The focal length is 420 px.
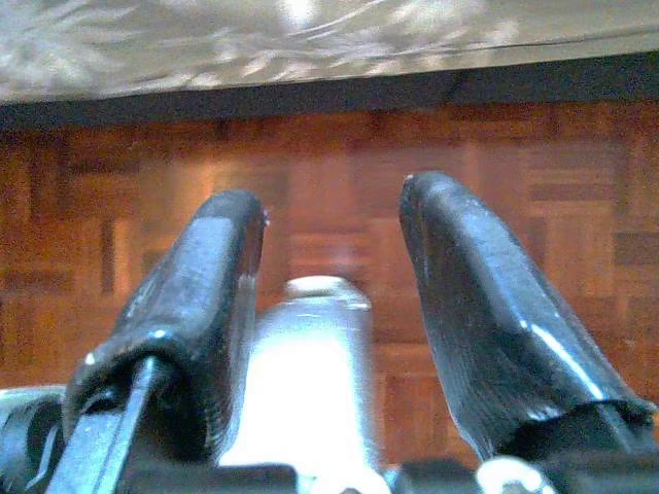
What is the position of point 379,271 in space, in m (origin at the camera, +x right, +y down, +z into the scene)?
(0.086, 0.045, 0.684)

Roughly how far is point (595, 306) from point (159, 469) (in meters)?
0.772

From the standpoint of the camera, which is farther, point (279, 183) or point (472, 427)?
point (279, 183)

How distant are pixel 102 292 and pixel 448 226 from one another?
2.613ft

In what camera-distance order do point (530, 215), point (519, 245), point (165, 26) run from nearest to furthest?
1. point (519, 245)
2. point (165, 26)
3. point (530, 215)

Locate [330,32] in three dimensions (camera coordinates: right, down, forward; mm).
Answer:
(3, -213, 413)

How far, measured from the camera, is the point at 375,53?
1.456ft

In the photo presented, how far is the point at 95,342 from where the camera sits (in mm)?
743

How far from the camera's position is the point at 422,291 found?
87 millimetres

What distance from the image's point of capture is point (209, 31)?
408 millimetres

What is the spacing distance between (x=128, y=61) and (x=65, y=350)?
0.561 meters

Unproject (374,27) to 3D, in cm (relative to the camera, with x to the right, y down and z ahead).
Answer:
(4.7, -21.8, 41.2)

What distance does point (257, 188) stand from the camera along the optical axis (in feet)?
2.300

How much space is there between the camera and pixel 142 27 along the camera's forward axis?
39.8 cm

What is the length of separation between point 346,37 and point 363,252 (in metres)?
0.350

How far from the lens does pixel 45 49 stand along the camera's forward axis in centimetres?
42.8

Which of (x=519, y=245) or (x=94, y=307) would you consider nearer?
(x=519, y=245)

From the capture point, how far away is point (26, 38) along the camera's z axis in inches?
16.16

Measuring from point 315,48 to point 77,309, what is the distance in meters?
0.629

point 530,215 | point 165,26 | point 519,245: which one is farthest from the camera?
point 530,215

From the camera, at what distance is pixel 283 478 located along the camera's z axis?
47 mm

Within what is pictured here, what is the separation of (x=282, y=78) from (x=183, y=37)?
0.374 ft

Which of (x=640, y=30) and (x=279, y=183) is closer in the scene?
(x=640, y=30)
